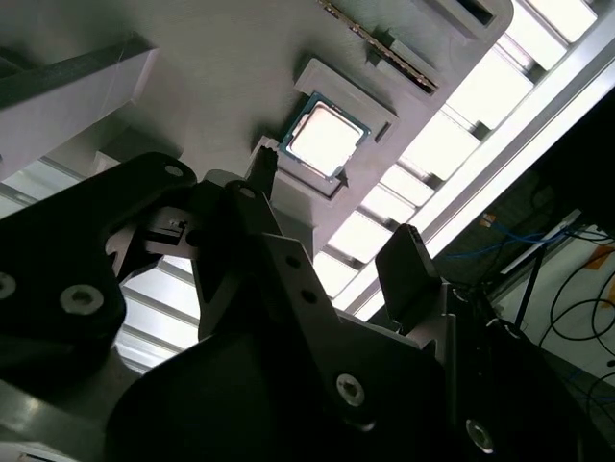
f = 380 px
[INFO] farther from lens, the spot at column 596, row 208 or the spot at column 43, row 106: the spot at column 596, row 208
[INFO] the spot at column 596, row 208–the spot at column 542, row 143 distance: 0.858 meters
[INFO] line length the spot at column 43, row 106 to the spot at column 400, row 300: 0.133 meters
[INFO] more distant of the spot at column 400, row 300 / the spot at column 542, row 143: the spot at column 542, row 143
